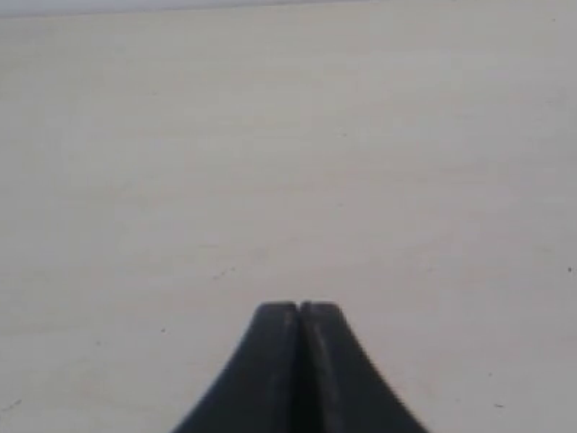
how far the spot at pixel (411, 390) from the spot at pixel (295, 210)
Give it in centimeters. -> Roughly 14 cm.
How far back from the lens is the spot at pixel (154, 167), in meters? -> Roughly 0.46 m.
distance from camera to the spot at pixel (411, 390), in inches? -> Approximately 12 in.
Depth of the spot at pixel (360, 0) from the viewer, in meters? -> Approximately 0.64 m.
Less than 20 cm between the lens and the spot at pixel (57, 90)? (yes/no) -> no
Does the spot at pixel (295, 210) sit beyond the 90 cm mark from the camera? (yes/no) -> no
